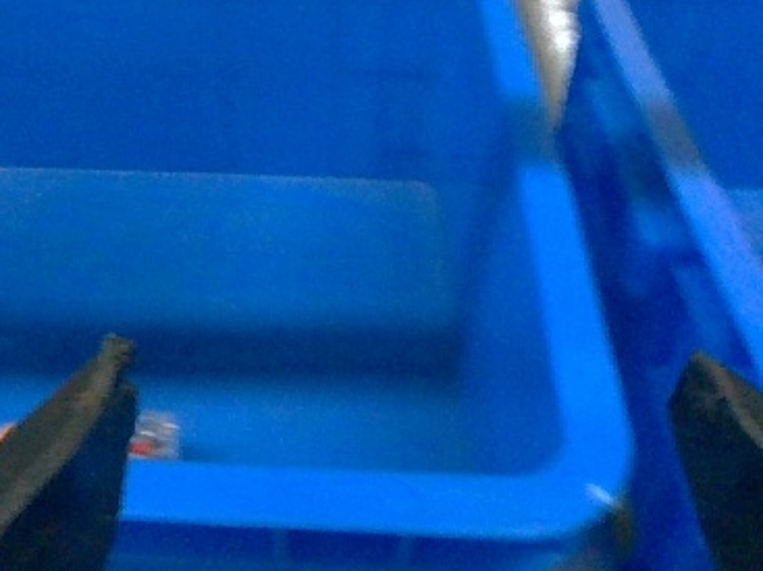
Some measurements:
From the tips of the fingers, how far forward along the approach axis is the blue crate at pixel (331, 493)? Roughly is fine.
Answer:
49 mm
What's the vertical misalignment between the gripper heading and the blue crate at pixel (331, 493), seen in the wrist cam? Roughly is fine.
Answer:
Down by 79 mm
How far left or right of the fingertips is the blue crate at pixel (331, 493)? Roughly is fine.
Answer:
Left by 8 mm
